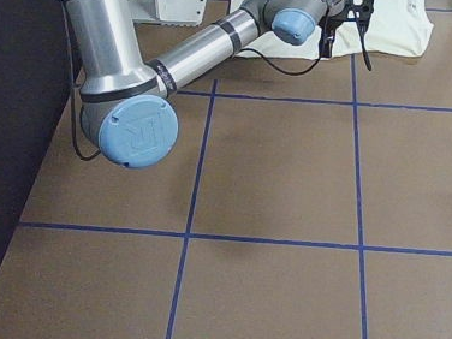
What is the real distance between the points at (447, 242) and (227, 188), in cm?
52.7
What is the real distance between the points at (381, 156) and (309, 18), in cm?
46.5
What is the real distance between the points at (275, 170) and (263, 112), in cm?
17.8
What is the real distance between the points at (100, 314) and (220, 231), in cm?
29.7
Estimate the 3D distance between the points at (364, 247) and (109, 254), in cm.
57.4
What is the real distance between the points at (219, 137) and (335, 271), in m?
0.44
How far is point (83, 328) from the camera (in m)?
0.91
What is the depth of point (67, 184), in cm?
109.0
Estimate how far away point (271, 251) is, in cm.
99.9
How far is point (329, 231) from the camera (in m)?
1.03
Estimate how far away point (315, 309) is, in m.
0.93
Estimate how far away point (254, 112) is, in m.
1.22
